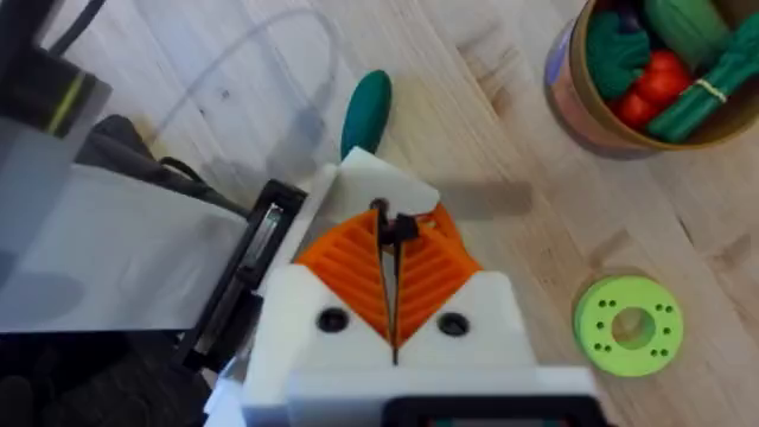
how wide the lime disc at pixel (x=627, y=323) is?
3.6 inches.
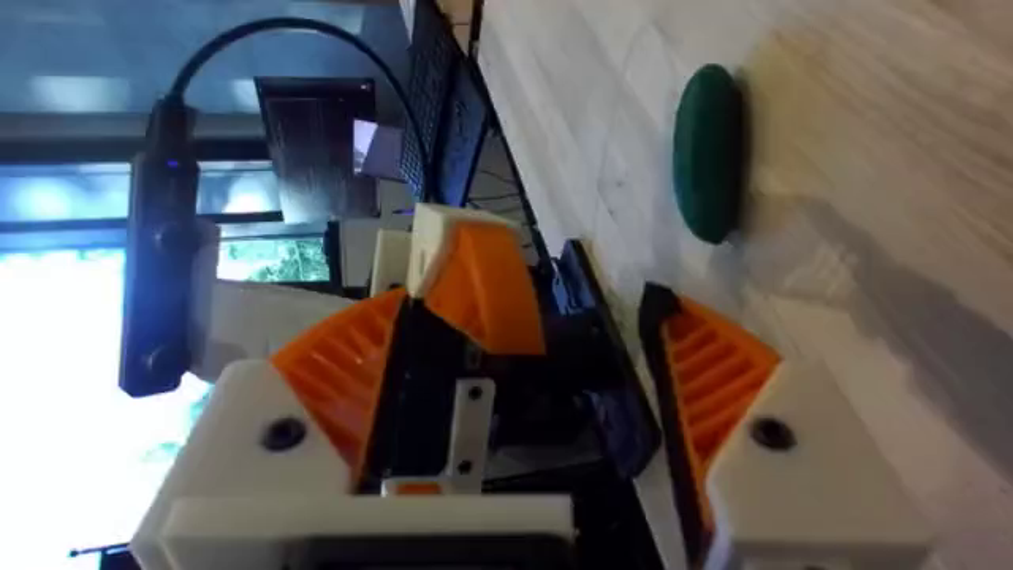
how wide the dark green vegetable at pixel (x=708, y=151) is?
1.5 inches.
